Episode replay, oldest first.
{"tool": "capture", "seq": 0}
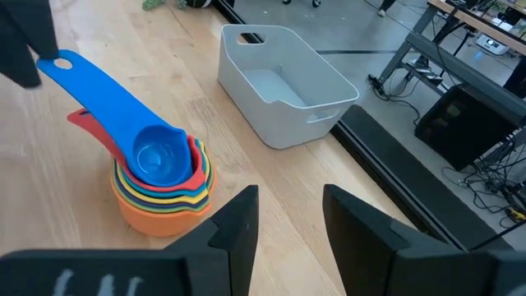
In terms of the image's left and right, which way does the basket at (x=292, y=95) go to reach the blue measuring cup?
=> left
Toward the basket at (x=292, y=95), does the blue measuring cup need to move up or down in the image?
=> up
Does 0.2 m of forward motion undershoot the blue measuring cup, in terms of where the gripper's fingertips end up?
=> no
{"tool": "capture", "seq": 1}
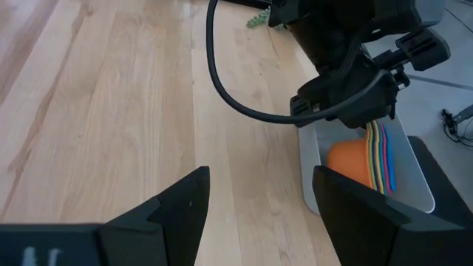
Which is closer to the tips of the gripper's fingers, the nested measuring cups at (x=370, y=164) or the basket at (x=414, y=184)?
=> the nested measuring cups
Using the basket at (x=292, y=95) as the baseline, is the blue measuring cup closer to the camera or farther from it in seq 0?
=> closer
